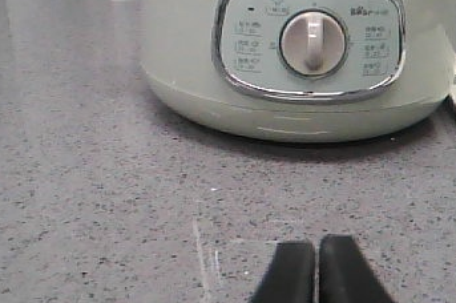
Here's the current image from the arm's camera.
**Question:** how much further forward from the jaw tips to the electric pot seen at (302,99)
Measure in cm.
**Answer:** 27.8 cm.

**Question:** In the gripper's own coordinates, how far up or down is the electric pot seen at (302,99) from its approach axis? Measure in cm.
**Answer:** 6.6 cm down.

